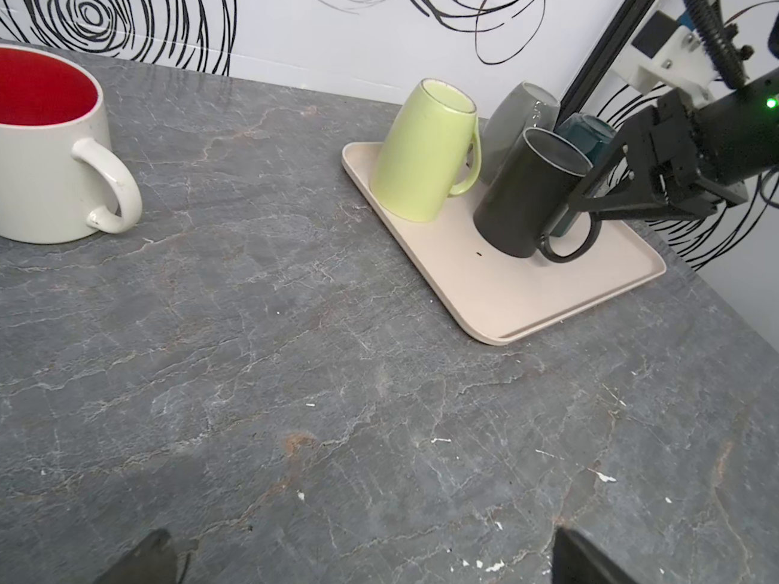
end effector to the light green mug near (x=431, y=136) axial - 0.33 m
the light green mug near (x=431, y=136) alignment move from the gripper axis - 0.06 m to the right, then 0.06 m up
